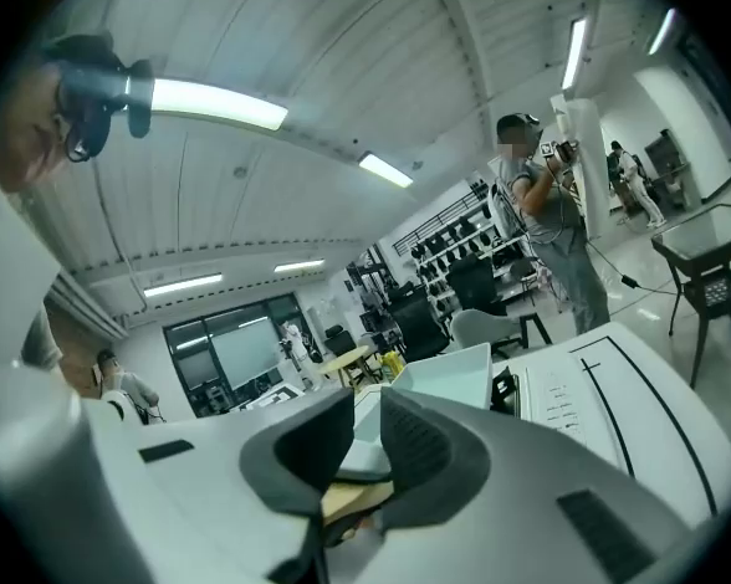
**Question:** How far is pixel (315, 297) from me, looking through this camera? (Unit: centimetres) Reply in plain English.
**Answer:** The distance between the lens and pixel (315, 297) is 467.7 cm.

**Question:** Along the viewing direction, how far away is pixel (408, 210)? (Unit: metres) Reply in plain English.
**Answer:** From the lens, pixel (408, 210) is about 4.341 m away.

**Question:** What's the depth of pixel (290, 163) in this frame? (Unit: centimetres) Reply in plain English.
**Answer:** Along the camera's viewing axis, pixel (290, 163) is 177.2 cm out.

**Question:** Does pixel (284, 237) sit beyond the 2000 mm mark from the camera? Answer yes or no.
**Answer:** yes

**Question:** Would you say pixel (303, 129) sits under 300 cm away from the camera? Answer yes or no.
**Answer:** yes

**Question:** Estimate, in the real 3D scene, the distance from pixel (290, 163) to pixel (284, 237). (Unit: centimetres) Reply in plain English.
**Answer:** The straight-line distance between pixel (290, 163) and pixel (284, 237) is 157.5 cm.

